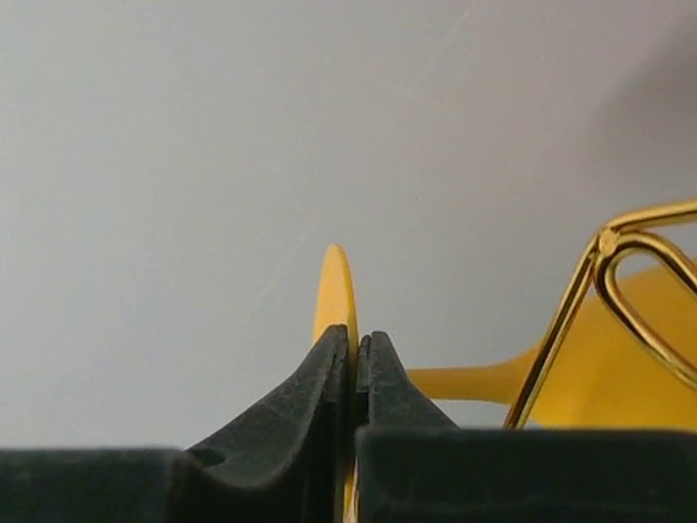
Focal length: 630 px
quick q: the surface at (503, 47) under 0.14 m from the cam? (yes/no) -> No.
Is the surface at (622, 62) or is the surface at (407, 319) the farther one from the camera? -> The surface at (407, 319).
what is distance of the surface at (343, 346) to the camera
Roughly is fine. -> About 0.13 m.
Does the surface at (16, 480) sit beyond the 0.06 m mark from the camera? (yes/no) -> No.
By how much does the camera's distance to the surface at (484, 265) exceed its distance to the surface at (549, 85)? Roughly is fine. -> About 0.09 m.
